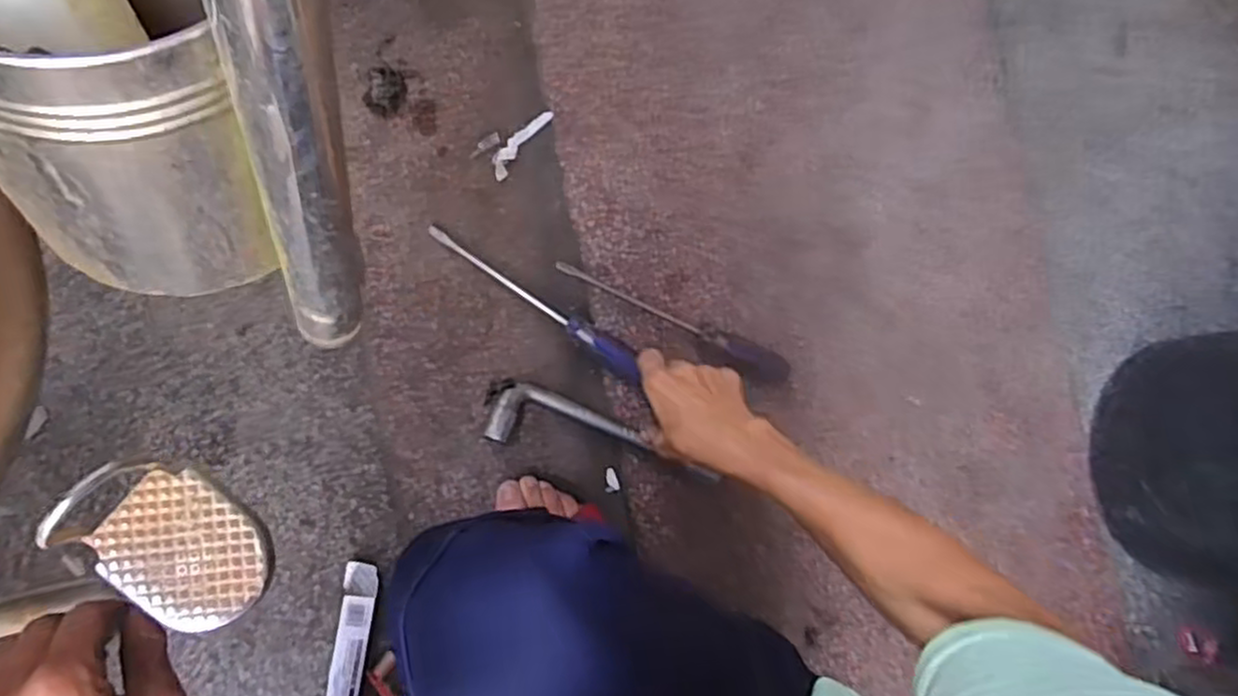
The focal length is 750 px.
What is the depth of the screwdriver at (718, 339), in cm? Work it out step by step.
Edge pixels: (556, 262), (788, 378)
Real size across the view ≈ 23.7 cm
Size in pixels = √((788 − 556)² + (378 − 262)²) = 259 px
Distance = focal length × real size / size in pixels = 750 × 23.7 / 259 = 68.6 cm
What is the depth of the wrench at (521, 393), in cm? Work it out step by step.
Edge pixels: (482, 435), (719, 475)
Real size across the view ≈ 21.2 cm
Size in pixels = √((719 − 482)² + (475 − 435)²) = 240 px
Distance = focal length × real size / size in pixels = 750 × 21.2 / 240 = 66.2 cm
